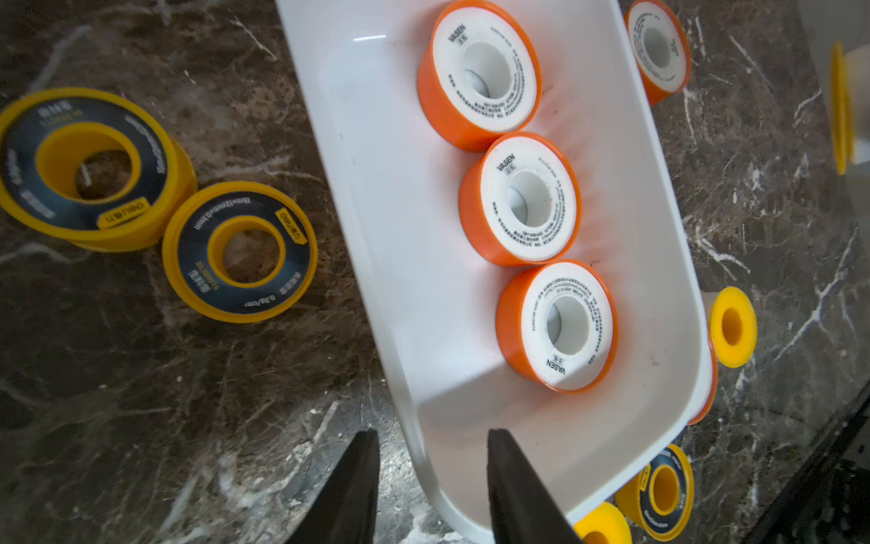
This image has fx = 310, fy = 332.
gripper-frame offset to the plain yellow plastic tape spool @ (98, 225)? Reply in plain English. The hand-frame displacement from the fingertips to the plain yellow plastic tape spool @ (98, 225) is 12.3 cm to the left, 5.1 cm up and 4.5 cm forward.
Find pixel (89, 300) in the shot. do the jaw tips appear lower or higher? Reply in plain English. The jaw tips are lower in the shot.
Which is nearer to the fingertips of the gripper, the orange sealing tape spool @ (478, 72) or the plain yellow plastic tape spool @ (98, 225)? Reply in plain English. Of the two candidates, the orange sealing tape spool @ (478, 72) and the plain yellow plastic tape spool @ (98, 225), the one nearest the TCP is the plain yellow plastic tape spool.
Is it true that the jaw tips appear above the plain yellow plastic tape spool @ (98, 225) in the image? No.
